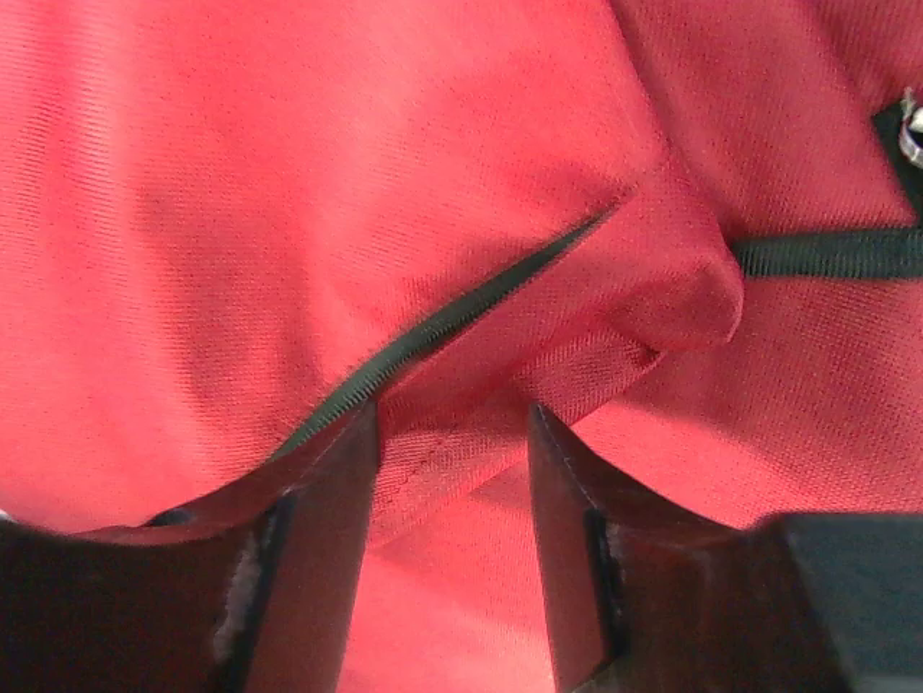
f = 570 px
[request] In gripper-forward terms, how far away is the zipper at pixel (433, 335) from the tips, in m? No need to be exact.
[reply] 0.01m along the approach axis.
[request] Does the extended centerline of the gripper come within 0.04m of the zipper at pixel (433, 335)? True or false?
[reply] true
